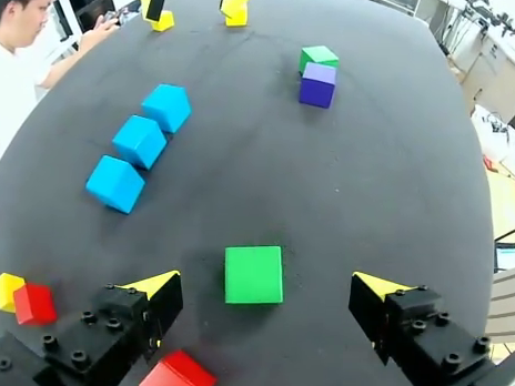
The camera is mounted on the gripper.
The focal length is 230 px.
What width must the gripper clear to close on the green cube seen at column 254, row 274?
a: 12.7 cm
b: 6.2 cm
c: 3.0 cm
d: 26.0 cm
c
Tell me how far it is between the red cube seen at column 178, row 383 and the green cube seen at column 254, row 274.
a: 27.4 cm
b: 7.8 cm
c: 14.6 cm
d: 4.2 cm
b
Along the viewing direction, how far away is the red cube seen at column 178, row 383?
a: 8.7 cm
b: 12.4 cm
a
